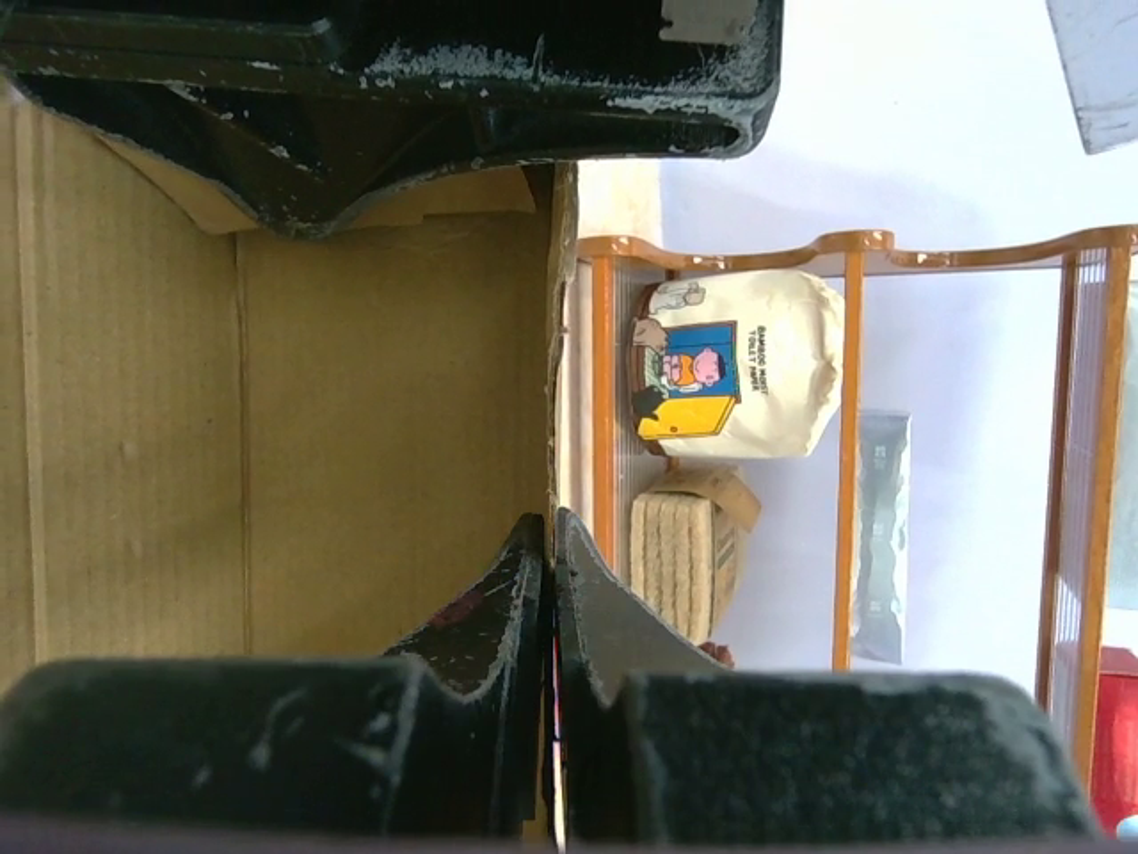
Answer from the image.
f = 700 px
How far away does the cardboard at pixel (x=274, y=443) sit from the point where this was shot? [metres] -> 0.182 m.
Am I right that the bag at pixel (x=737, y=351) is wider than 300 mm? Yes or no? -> No.
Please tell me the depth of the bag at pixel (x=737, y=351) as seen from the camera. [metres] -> 0.418 m.
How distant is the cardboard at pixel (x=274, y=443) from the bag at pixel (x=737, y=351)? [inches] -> 11.8 in.
